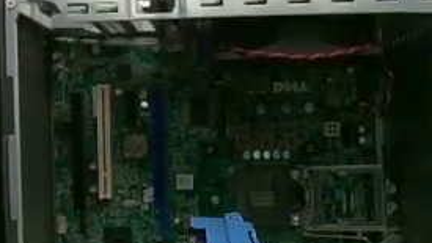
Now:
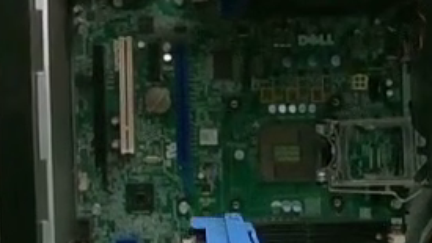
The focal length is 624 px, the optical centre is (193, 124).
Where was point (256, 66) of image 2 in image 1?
[232, 113]
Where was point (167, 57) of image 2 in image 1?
[144, 104]
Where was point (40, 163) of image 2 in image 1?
[10, 223]
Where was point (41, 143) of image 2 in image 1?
[12, 204]
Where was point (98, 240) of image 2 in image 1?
out of view
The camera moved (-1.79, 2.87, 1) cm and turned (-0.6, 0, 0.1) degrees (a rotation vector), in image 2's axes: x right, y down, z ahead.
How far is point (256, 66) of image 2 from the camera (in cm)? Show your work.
Same point in image 1: (232, 113)
Lens distortion: small
With the camera's turn undone = (232, 113) rotated by (0.6, 0, -0.1) degrees = (232, 106)
Parallax in y = 106 - 66 = 40 px
Pixels from centre = 106 - 124 = -18 px
Depth = (focal length * move down - pixels from centre * move ahead) / parallax = (624 * 2.87 - (-18) * 1) / 40 = (1790.88 - (-18)) / 40 = 1808.88 / 40 = 45.2 cm
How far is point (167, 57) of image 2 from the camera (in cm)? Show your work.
Same point in image 1: (144, 104)
Lens distortion: small
With the camera's turn undone = (144, 104) rotated by (0.6, 0, -0.1) degrees = (144, 98)
Parallax in y = 98 - 57 = 41 px
Pixels from centre = 98 - 124 = -26 px
Depth = (focal length * move down - pixels from centre * move ahead) / parallax = (624 * 2.87 - (-26) * 1) / 41 = (1790.88 - (-26)) / 41 = 1816.88 / 41 = 44.3 cm
